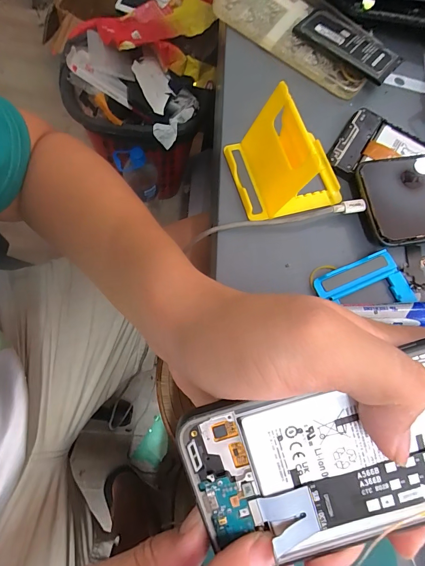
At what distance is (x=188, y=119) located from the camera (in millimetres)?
700

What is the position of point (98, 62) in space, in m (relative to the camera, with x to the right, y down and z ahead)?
(-0.243, -0.469, 0.672)

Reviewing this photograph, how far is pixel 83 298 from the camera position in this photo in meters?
0.407

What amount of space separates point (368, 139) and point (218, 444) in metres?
0.269

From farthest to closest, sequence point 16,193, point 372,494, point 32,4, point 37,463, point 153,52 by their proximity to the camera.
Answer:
point 32,4 → point 153,52 → point 37,463 → point 16,193 → point 372,494

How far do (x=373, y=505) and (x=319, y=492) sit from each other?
0.024 metres

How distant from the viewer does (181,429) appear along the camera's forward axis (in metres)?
0.127

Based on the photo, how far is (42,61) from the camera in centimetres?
114.8

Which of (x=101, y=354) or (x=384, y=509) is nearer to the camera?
(x=384, y=509)

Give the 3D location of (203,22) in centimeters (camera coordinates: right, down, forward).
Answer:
(-1.8, -53.7, 65.0)

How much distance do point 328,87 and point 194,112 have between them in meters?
0.481

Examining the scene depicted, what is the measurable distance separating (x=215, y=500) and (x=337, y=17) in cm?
40.0

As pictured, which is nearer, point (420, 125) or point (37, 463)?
point (420, 125)

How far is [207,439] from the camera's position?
13.2 centimetres

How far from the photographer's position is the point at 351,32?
0.295m

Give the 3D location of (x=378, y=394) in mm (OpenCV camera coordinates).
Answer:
(56, 38, 107)

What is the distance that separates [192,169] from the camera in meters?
1.026

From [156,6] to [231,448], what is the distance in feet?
3.080

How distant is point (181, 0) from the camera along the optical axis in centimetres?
71.7

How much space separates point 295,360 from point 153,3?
0.931m

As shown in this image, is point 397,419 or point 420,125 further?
point 420,125

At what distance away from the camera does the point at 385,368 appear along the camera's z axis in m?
0.105

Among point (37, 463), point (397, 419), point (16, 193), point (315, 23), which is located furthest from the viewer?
point (37, 463)
